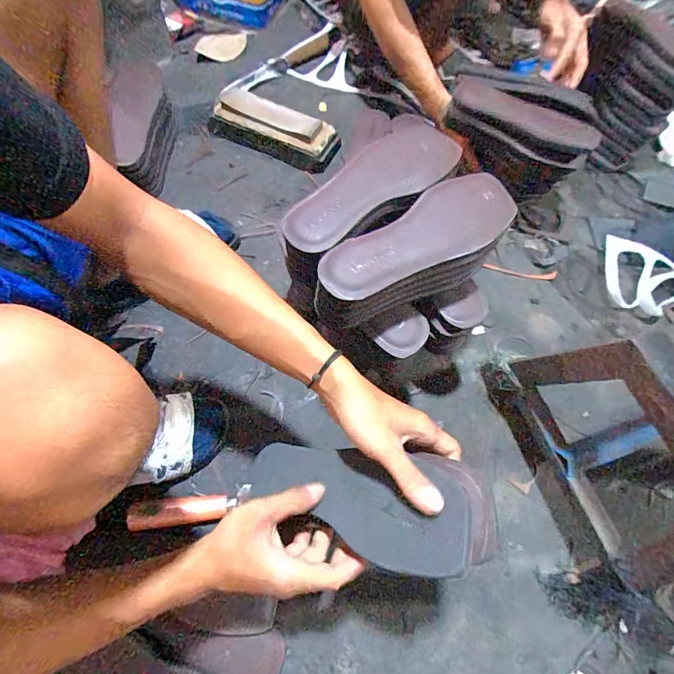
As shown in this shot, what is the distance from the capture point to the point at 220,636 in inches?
18.00

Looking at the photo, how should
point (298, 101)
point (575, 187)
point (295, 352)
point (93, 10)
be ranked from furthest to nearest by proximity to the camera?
point (298, 101), point (575, 187), point (93, 10), point (295, 352)

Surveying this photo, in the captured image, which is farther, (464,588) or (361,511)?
(464,588)

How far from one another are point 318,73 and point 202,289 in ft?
2.69

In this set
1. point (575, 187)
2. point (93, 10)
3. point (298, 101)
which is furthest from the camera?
point (298, 101)

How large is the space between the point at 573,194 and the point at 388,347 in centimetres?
62.7

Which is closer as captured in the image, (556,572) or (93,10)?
(93,10)

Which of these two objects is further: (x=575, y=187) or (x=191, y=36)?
(x=191, y=36)

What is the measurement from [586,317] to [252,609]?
68.4 centimetres

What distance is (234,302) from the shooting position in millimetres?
330

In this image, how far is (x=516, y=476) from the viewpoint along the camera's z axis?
0.57m

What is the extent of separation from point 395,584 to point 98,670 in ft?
1.20

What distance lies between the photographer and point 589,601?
49.9cm

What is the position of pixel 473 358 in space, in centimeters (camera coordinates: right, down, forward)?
(22.3, 3.6, 63.7)

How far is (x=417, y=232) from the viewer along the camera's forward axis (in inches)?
16.65

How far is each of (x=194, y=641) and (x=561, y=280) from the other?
0.78m

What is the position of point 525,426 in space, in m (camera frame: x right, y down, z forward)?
(0.256, 0.122, 0.531)

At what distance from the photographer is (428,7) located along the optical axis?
1.08 meters

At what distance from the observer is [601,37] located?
69.3 cm

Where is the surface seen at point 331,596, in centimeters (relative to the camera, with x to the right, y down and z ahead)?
(-0.7, 32.6, 49.1)

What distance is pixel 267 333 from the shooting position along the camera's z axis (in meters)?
0.34

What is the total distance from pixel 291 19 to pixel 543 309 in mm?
1026

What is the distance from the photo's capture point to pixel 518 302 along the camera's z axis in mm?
682
